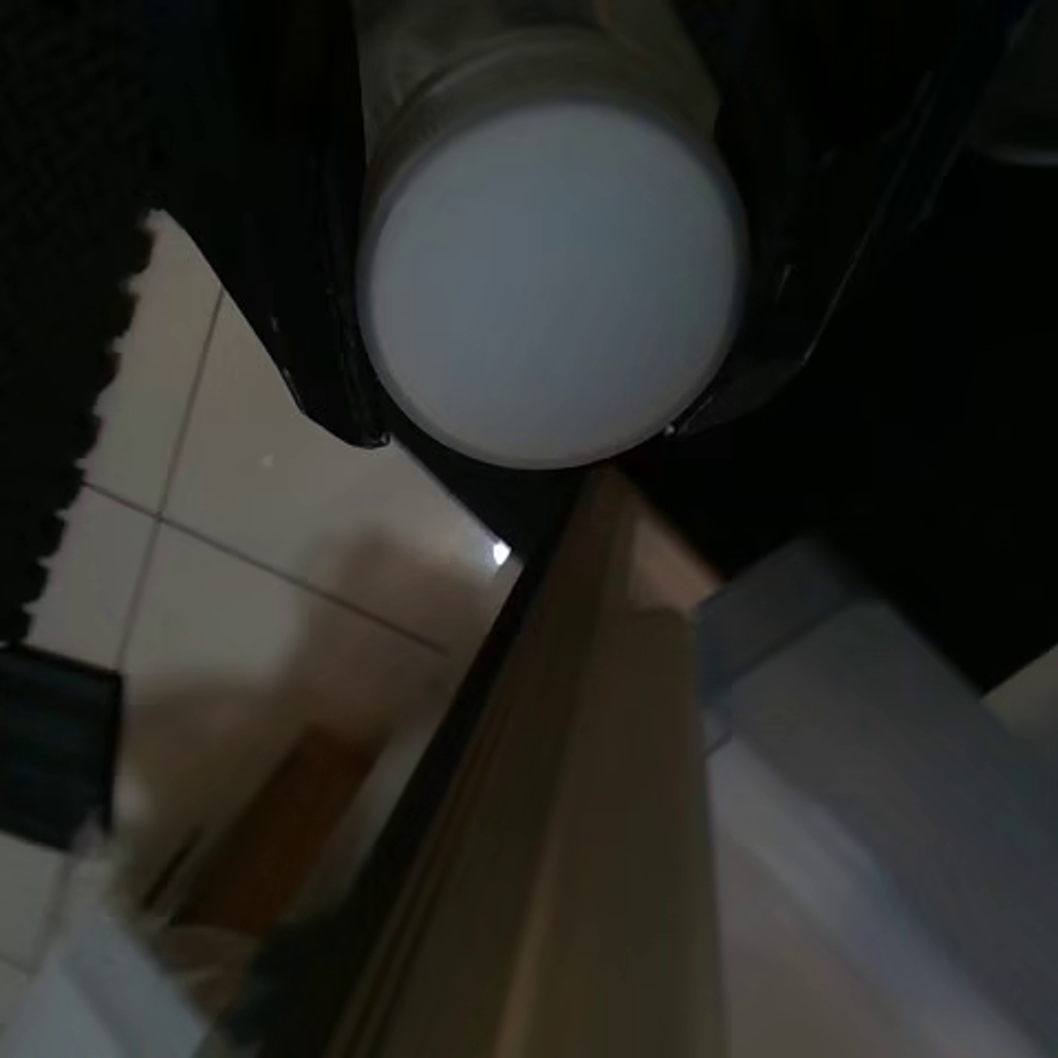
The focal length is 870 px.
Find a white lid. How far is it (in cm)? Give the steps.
Position in the image: (554, 252)
Opposite edges: (362, 283), (739, 283)
Apparent size = 739 - 362 = 377 px
Physical size: about 3.1 cm
Depth = focal length * physical size / apparent size = 870 * 3.1 / 377 = 7.2 cm
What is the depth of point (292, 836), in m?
0.726
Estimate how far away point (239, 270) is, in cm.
7.5
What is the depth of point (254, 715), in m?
0.848
